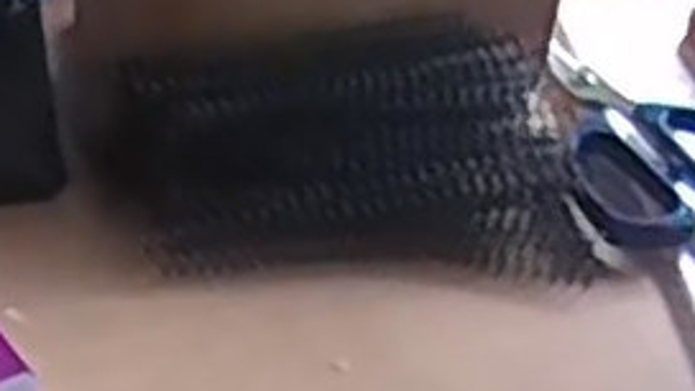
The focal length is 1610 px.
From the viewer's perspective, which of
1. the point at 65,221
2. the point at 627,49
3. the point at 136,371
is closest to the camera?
the point at 136,371

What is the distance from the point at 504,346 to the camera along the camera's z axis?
578 mm

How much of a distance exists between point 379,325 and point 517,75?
0.438ft

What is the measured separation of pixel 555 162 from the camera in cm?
63.8

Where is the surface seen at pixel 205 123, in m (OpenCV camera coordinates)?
(-0.052, -0.026, 0.587)

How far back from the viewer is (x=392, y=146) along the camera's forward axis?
62.0cm

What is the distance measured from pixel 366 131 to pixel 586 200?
91mm

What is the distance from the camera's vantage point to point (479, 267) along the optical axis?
61.2 centimetres

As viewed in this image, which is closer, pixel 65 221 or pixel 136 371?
pixel 136 371

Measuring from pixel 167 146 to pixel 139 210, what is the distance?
3.2 centimetres

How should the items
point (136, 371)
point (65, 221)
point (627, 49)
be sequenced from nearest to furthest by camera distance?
point (136, 371) → point (65, 221) → point (627, 49)

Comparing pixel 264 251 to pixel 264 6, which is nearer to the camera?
pixel 264 251

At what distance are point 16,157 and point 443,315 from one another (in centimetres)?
17.3

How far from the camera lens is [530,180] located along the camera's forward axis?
0.630 metres

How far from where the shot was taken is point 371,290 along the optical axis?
23.30 inches

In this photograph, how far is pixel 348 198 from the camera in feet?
1.986

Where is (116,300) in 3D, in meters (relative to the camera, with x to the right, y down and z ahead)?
(-0.085, 0.038, 0.584)

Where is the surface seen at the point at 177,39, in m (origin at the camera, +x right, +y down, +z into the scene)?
(-0.071, -0.065, 0.667)

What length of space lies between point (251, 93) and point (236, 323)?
0.287 feet

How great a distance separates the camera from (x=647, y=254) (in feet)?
2.056

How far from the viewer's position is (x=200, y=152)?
586 mm
